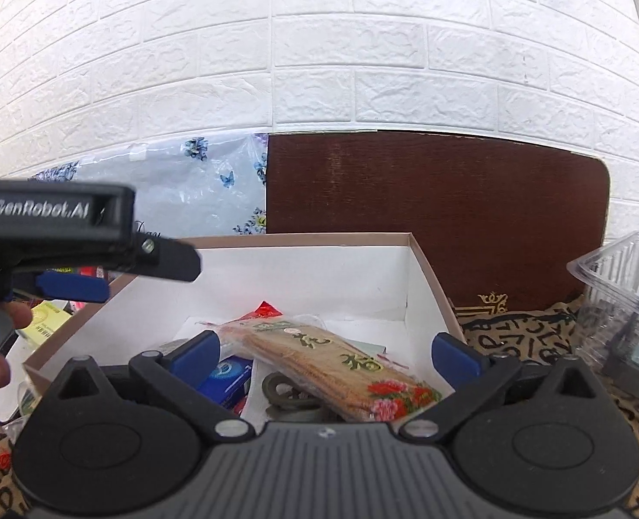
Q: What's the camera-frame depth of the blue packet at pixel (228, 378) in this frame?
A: ~27.6 centimeters
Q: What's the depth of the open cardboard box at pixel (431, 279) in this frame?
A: ~25.5 centimeters
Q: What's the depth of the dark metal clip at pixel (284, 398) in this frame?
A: ~22.9 centimeters
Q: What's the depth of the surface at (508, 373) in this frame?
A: ~7.3 centimeters
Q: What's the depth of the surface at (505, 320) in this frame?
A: ~36.3 centimeters
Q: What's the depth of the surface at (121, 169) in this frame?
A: ~36.9 centimeters
